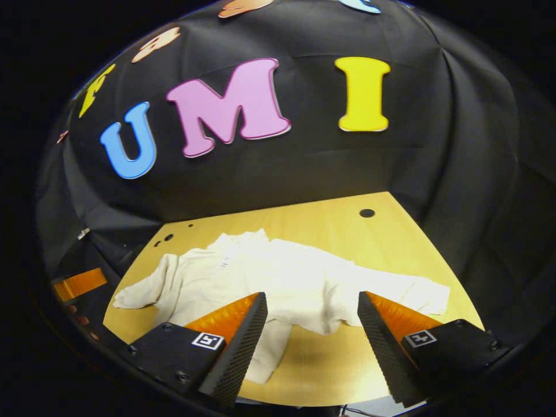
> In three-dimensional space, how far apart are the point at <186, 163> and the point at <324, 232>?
56.3 cm
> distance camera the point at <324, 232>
56.6 cm
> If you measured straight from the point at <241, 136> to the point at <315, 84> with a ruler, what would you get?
29.8 cm
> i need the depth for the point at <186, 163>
61.7 cm
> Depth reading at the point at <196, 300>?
40.4 cm
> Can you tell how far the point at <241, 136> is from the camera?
56.0 cm
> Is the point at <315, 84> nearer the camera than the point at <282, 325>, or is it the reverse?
the point at <282, 325>
